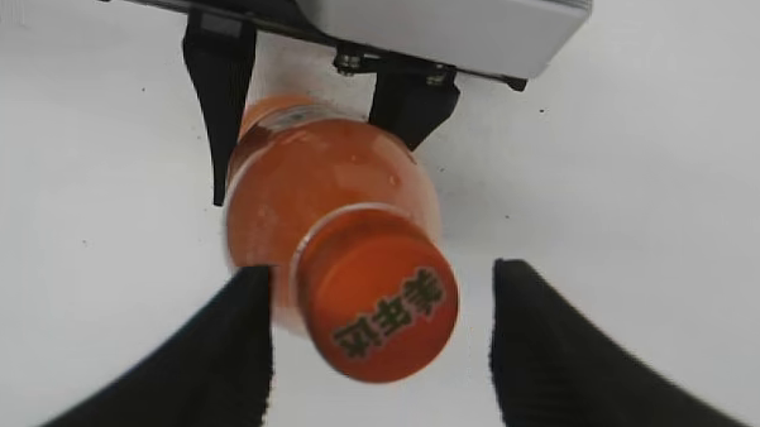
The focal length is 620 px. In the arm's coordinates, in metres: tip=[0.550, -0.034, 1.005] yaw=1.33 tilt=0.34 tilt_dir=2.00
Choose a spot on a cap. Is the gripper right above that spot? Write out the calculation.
Cap: pixel (377, 307)
Spot straight below the gripper: (386, 312)
Offset right in the picture: about -0.003 m
Offset up in the picture: about 0.005 m
Picture right, in the arm's axes = (cos(yaw), sin(yaw)) = (cos(1.33), sin(1.33)) = (0.238, 0.971)
Picture up, in the arm's axes = (-sin(yaw), cos(yaw)) = (-0.971, 0.238)
Move = offset right * picture right + offset up * picture up = -0.003 * (0.238, 0.971) + 0.005 * (-0.971, 0.238) = (-0.006, -0.002) m
New position = tip + move = (0.550, -0.034) + (-0.006, -0.002) = (0.544, -0.036) m
Distance to move = sqrt((-0.006)^2 + (-0.002)^2) = 0.006 m
Lined up (within 0.02 m)? 0.006 < 0.02, so yes
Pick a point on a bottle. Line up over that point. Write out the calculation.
Bottle: pixel (328, 187)
Spot straight below the gripper: (386, 312)
Offset right in the picture: about -0.006 m
Offset up in the picture: about 0.020 m
Picture right, in the arm's axes = (cos(yaw), sin(yaw)) = (cos(1.33), sin(1.33)) = (0.238, 0.971)
Picture up, in the arm's axes = (-sin(yaw), cos(yaw)) = (-0.971, 0.238)
Move = offset right * picture right + offset up * picture up = -0.006 * (0.238, 0.971) + 0.020 * (-0.971, 0.238) = (-0.021, -0.001) m
New position = tip + move = (0.550, -0.034) + (-0.021, -0.001) = (0.529, -0.035) m
Distance to move = sqrt((-0.021)^2 + (-0.001)^2) = 0.021 m
Already lined up (within 0.02 m)? 0.021 >= 0.02, so no
